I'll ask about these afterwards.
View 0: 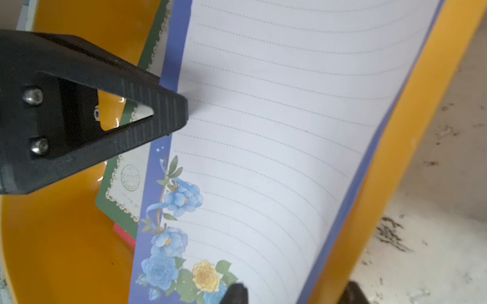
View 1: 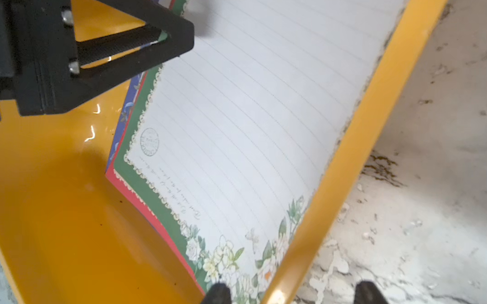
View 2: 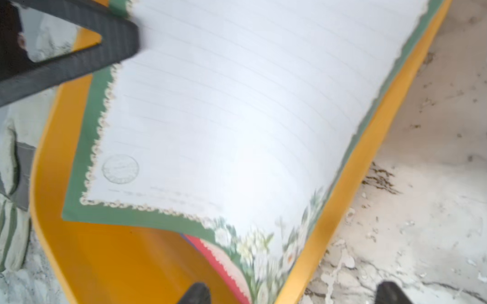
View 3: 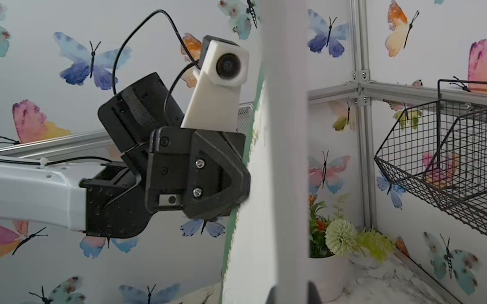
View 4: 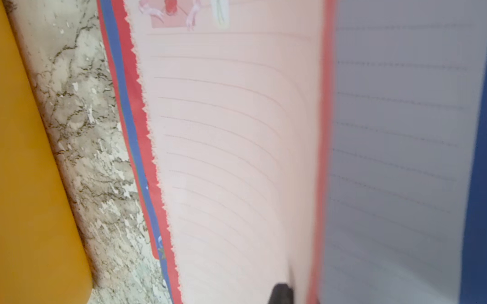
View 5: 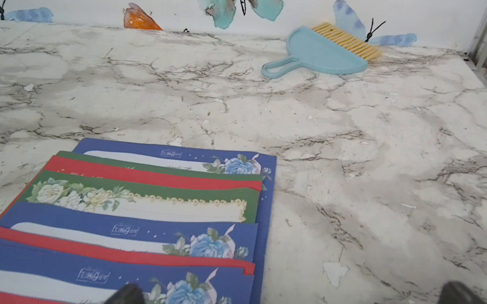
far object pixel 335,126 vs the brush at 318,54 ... brush at 318,54
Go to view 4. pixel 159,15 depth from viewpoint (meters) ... 0.139
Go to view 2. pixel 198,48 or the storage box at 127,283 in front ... pixel 198,48
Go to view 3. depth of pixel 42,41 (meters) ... 0.647
